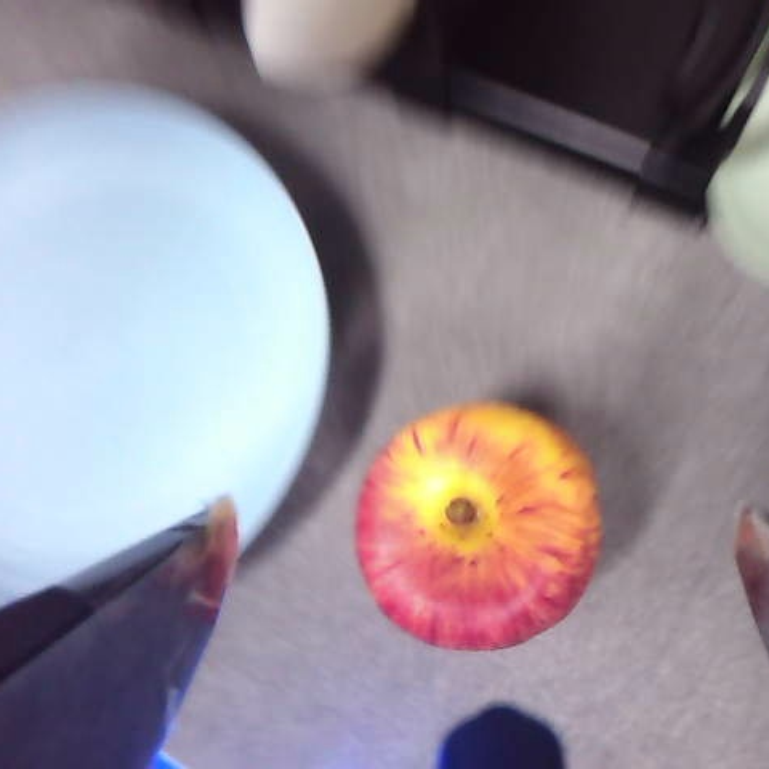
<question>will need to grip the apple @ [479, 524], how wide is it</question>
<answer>I'd say 0.066 m.</answer>
